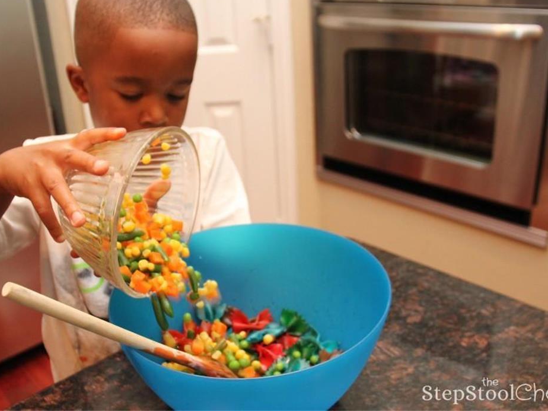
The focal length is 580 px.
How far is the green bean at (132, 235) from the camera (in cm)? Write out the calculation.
Edges: (117, 238), (144, 232)
Actual span across the line of sight ~ 3.1 cm
Span in pixels = sqrt((144 - 117)**2 + (238 - 232)**2) = 28 px
Distance = focal length * actual span / span in pixels = 580 * 3.1 / 28 = 64.2 cm
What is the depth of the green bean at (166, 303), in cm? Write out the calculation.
Edges: (162, 293), (171, 317)
Actual span across the line of sight ~ 3.0 cm
Span in pixels = sqrt((171 - 162)**2 + (317 - 293)**2) = 26 px
Distance = focal length * actual span / span in pixels = 580 * 3.0 / 26 = 66.9 cm
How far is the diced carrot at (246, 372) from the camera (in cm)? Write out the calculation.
Edges: (237, 372), (257, 372)
Actual span across the line of sight ~ 2.2 cm
Span in pixels = 257 - 237 = 20 px
Distance = focal length * actual span / span in pixels = 580 * 2.2 / 20 = 63.8 cm
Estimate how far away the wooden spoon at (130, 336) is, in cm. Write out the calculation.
Edges: (3, 287), (233, 378)
Actual span across the line of sight ~ 22.3 cm
Span in pixels = sqrt((233 - 3)**2 + (378 - 287)**2) = 247 px
Distance = focal length * actual span / span in pixels = 580 * 22.3 / 247 = 52.4 cm
